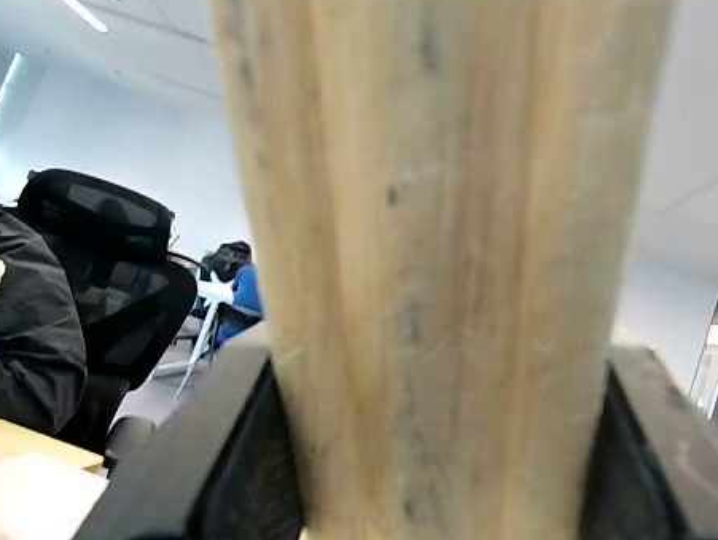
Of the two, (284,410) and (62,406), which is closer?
(284,410)

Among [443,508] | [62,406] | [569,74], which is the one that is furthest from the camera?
[62,406]

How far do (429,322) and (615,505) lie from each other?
0.034 metres

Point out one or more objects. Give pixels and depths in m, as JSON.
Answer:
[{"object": "stool leg", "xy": [427, 254], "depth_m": 0.058}]

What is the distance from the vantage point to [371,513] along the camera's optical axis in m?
0.074

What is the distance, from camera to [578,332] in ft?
0.190

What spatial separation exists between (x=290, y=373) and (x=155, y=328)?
47.92 inches

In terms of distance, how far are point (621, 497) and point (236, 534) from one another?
0.049m

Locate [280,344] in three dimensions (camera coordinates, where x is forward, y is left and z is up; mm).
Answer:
(68, 11, -10)

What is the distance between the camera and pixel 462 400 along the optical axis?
0.207 feet

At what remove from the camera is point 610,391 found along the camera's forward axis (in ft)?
0.203

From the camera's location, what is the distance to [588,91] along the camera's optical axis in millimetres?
49

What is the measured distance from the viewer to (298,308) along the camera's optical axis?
66mm

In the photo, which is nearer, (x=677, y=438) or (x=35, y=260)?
(x=677, y=438)

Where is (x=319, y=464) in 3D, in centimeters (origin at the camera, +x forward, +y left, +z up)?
(7.4, 0.6, -2.9)

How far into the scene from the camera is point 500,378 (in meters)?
0.061

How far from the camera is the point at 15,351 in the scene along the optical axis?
76.7 centimetres
